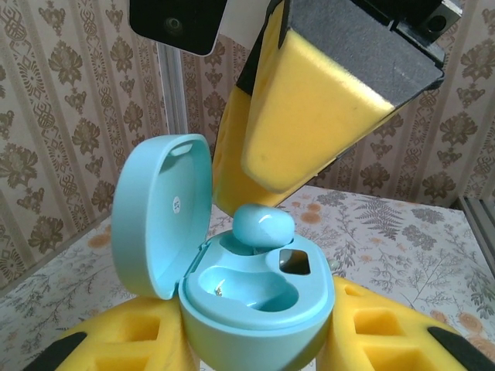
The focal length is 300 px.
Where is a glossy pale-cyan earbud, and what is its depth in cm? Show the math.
Location: (263, 226)
Edge pixels: (232, 224), (294, 231)
Size in pixels = √((294 − 232)² + (231 − 224)²) = 62 px
Real size ≈ 2.0 cm
Distance = focal length × real size / size in pixels = 300 × 2.0 / 62 = 9.7 cm
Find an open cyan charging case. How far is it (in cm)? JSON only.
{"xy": [255, 313], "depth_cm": 6.3}
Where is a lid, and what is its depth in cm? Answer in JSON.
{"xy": [147, 232], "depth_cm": 5.8}
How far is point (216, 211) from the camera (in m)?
0.64
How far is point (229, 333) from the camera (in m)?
0.06
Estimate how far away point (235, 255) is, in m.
0.09
